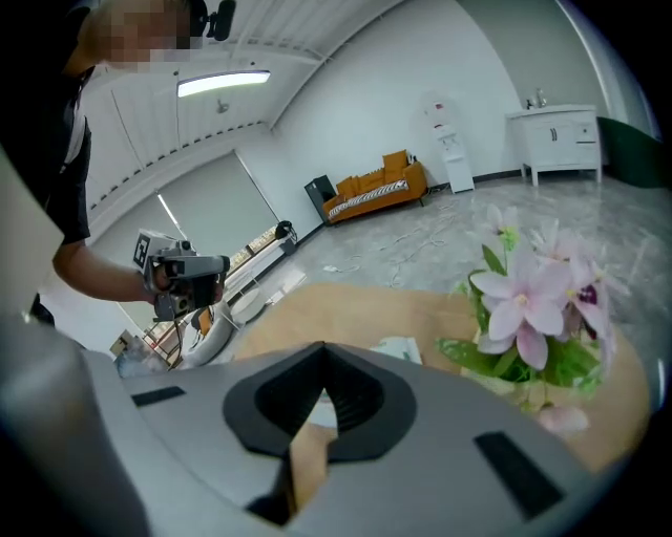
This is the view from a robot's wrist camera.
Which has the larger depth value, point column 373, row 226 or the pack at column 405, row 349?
point column 373, row 226
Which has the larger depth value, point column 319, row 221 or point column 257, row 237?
point column 319, row 221
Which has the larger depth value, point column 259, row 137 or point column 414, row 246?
point column 259, row 137
